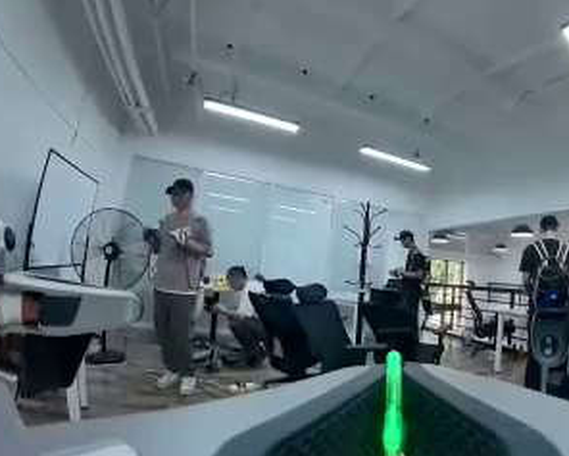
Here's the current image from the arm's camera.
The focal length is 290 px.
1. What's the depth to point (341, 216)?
Around 503.2 cm.
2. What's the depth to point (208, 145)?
Around 470.3 cm.
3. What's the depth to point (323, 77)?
Around 388.6 cm.
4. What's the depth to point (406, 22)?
Around 249.4 cm.
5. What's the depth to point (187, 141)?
Around 464.3 cm.
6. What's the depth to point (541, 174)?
Around 306.5 cm.
